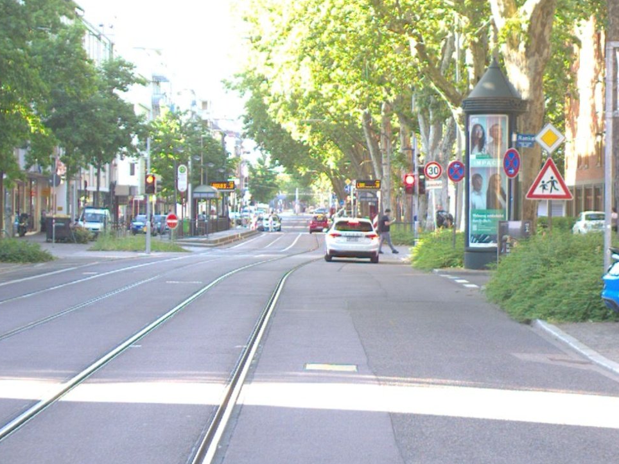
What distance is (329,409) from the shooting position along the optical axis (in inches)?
666

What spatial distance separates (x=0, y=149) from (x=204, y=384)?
43156 millimetres

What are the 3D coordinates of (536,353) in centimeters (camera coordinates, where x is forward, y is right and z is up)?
(2545, 263, -140)

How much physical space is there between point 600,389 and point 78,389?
4.92 m

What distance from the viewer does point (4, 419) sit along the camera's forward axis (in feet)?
52.2

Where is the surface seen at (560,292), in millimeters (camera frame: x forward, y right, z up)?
(32619, 3736, -890)

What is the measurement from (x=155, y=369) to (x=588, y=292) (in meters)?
11.8

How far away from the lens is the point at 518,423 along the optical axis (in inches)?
642

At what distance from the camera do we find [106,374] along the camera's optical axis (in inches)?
796

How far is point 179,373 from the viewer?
2017cm

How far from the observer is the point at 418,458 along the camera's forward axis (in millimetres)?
13703

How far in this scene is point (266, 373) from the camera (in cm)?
2033

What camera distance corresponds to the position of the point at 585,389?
65.9 ft

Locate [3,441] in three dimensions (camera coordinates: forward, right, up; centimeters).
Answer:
(1467, -204, -138)

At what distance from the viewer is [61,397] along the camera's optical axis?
17844mm

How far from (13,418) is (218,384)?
11.2 feet
